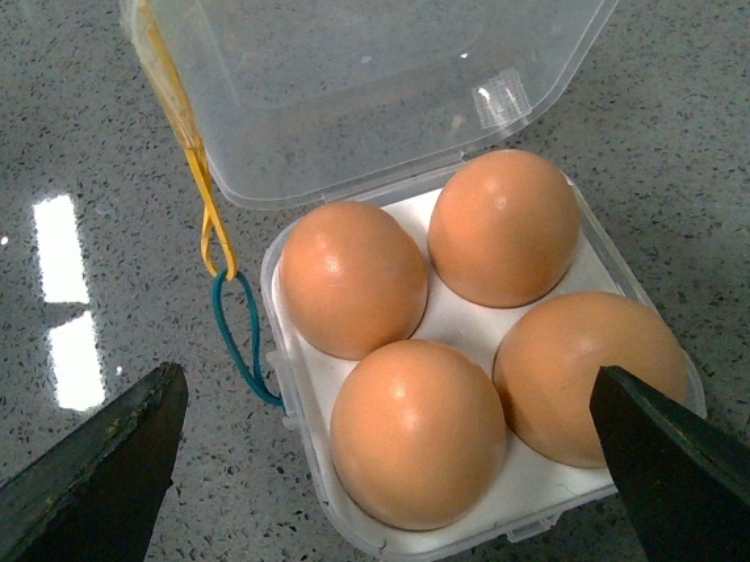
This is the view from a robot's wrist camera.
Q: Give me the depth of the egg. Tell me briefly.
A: Maybe 112 millimetres.
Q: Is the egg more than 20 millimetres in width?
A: yes
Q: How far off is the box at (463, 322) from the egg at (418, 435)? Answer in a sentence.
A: I get 45 millimetres.
